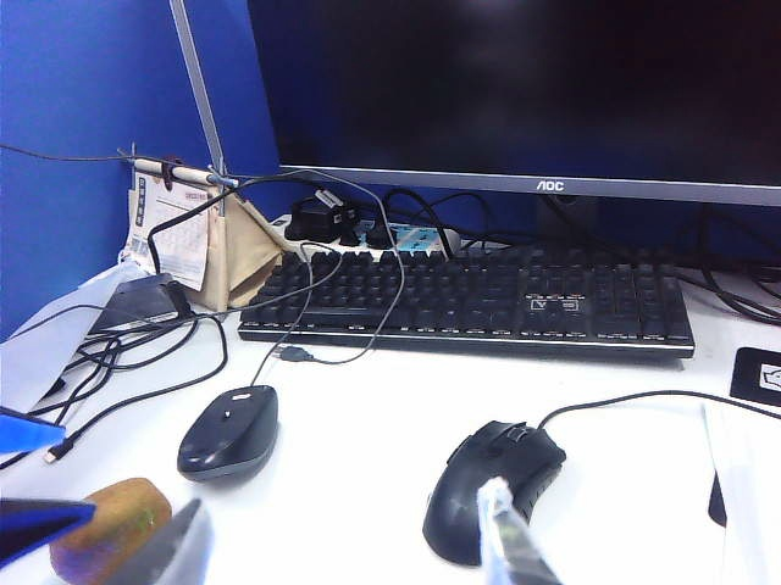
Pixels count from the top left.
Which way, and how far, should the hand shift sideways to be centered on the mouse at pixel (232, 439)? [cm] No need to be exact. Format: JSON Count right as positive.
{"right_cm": -11}
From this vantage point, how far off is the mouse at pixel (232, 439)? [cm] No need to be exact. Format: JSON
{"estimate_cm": 40}
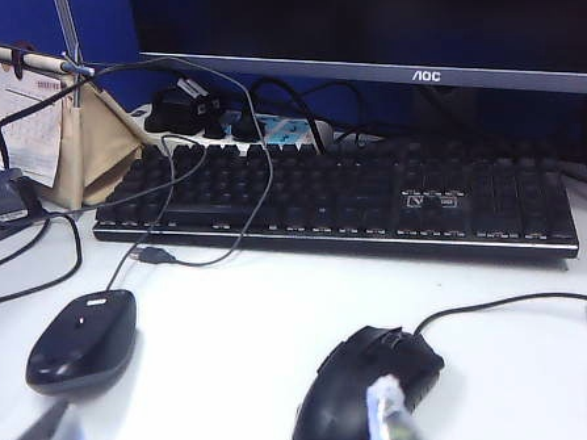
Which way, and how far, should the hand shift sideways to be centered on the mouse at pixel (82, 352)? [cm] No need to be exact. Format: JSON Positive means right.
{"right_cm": -13}
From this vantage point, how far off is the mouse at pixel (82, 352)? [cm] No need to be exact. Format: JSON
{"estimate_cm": 39}
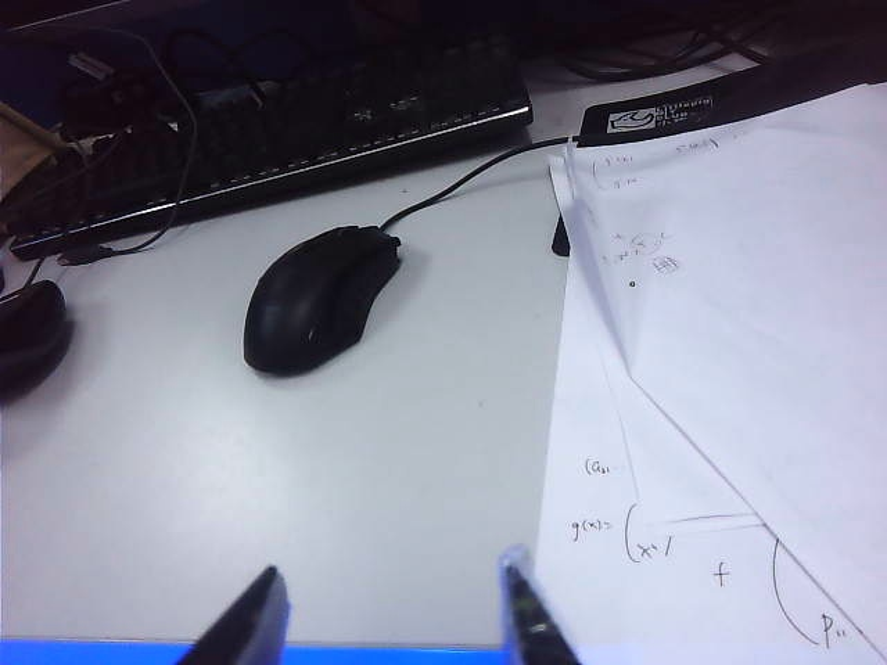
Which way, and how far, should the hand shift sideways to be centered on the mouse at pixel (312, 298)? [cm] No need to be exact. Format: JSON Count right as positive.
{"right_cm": -7}
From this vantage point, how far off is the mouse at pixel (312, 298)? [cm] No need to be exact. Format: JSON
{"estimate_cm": 33}
